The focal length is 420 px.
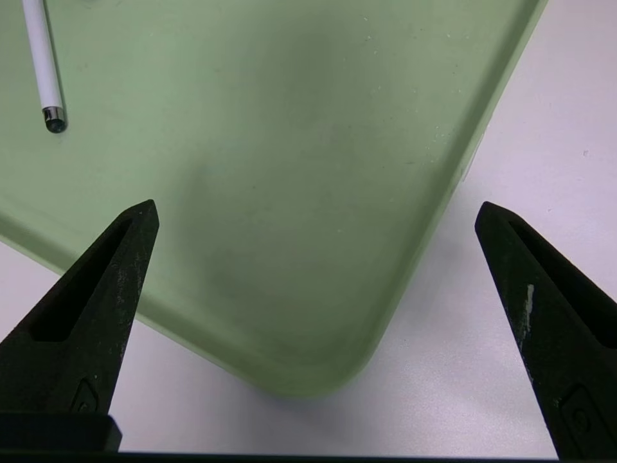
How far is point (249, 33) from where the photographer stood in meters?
0.18

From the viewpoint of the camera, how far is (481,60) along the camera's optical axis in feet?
0.57

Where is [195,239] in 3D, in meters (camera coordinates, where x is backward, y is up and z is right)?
(-0.181, -0.004, -0.050)

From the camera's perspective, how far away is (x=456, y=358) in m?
0.17

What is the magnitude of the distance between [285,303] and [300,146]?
0.07m

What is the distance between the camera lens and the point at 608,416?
0.228 feet

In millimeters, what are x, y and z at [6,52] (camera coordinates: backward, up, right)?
(-196, 89, -150)

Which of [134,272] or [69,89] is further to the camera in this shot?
[69,89]

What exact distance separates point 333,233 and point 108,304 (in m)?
0.11

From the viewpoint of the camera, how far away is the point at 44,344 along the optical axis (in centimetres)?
6.5

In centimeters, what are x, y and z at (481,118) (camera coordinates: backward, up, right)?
(-17.3, 4.5, 6.9)

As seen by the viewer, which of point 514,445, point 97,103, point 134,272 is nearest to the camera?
point 134,272

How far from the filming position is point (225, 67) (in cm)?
18.4

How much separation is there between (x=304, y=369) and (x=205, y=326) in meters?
0.05

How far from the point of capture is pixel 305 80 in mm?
181

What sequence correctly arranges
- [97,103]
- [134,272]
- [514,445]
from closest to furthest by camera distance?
[134,272]
[514,445]
[97,103]

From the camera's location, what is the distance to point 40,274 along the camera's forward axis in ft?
0.62

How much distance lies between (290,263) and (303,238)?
1.2cm

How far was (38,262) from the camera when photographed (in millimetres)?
183

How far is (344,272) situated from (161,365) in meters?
0.09

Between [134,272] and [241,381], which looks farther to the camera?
[241,381]

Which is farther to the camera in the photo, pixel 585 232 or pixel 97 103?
pixel 97 103

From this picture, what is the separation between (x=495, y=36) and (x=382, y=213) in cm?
8.5
